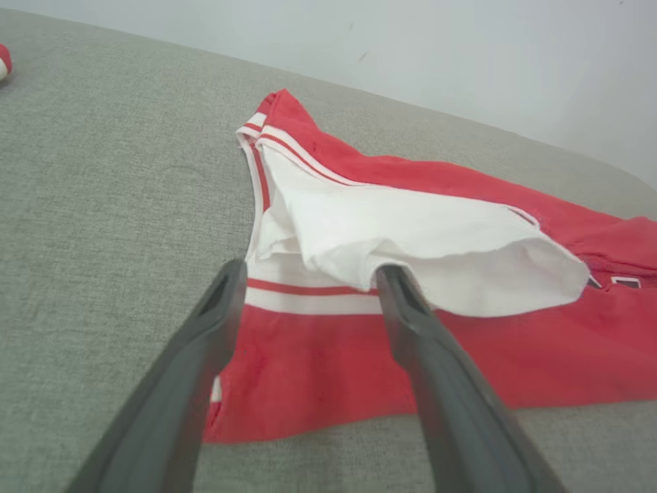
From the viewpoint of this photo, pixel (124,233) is 0.139 metres away.
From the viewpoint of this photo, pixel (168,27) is 0.454 metres away.
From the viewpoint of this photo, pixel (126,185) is 0.156 metres away.
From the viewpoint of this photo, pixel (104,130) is 0.177 metres away.
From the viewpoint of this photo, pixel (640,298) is 0.220 metres away.
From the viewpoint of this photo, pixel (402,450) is 0.125 metres away.
